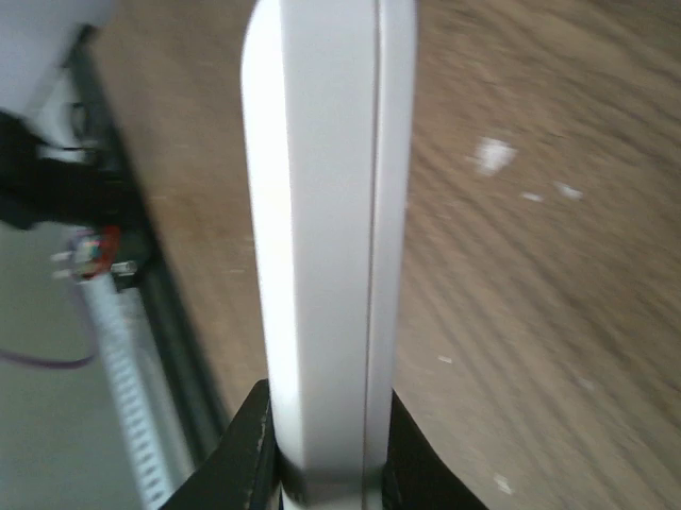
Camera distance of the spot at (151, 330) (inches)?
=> Close to 14.9 in.
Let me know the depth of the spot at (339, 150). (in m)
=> 0.048 m from the camera.
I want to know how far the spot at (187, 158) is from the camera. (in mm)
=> It's roughly 385 mm from the lens.
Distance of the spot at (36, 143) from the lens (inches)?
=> Maybe 13.9 in.
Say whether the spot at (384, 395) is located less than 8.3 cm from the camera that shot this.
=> Yes.
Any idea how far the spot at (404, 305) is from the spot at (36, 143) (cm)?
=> Looks like 34.3 cm.
